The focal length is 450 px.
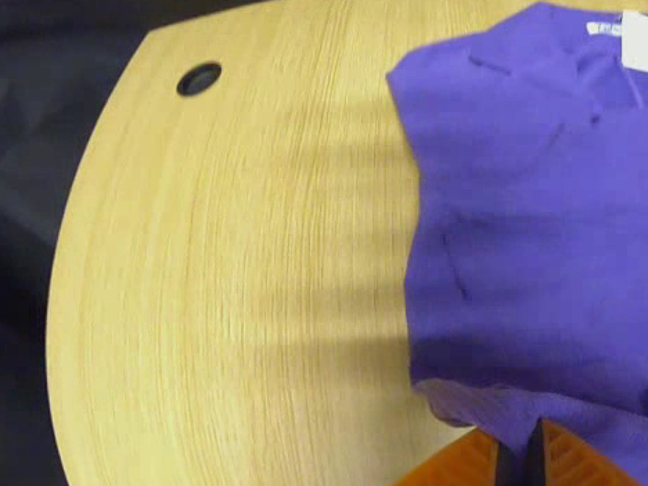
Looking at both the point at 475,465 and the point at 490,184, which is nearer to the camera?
the point at 475,465

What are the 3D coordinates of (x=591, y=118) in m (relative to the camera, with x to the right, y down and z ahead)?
(0.232, -0.135, 0.333)

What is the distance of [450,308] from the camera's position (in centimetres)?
30.9

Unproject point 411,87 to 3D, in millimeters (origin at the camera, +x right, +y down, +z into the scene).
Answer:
(74, -169, 399)

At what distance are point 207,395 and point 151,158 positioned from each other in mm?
298

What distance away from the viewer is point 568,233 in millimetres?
295

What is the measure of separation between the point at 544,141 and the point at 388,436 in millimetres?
306

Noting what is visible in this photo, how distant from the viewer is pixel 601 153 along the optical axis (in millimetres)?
314

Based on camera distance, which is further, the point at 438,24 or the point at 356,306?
the point at 438,24

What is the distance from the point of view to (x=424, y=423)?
297 mm

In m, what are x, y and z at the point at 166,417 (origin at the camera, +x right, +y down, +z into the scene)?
(-0.167, 0.174, 0.375)

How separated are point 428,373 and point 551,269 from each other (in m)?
0.12

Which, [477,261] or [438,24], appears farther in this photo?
[438,24]

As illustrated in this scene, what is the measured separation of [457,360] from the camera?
28.7 centimetres

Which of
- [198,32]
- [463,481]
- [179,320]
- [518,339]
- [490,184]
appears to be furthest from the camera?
[198,32]

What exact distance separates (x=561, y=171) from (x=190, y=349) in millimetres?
371

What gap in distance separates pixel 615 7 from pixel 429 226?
411 millimetres

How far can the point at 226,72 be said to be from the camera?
503 mm

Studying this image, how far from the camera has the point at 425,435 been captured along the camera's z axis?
0.962ft

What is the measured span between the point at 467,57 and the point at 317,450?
0.43 meters

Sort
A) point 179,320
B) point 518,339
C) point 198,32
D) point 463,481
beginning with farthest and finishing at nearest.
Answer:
point 198,32
point 179,320
point 518,339
point 463,481

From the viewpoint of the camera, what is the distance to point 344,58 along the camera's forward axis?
0.46 m

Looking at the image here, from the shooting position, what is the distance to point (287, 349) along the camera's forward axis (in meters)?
0.35
